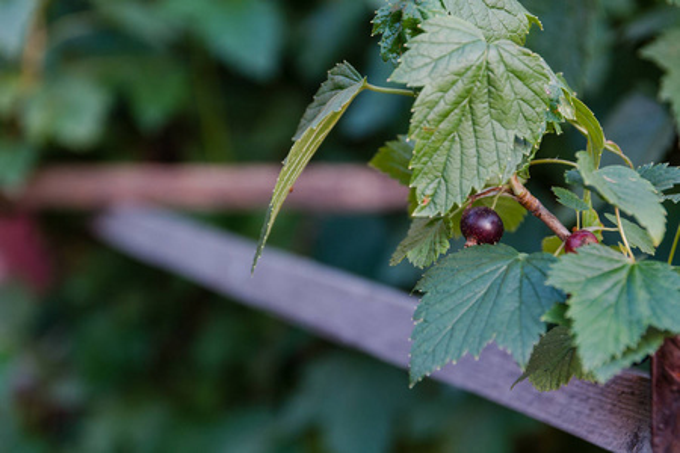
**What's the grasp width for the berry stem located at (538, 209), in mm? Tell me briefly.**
Roughly 4 millimetres.

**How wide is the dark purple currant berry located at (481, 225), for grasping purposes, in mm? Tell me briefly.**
Looks like 11 millimetres.

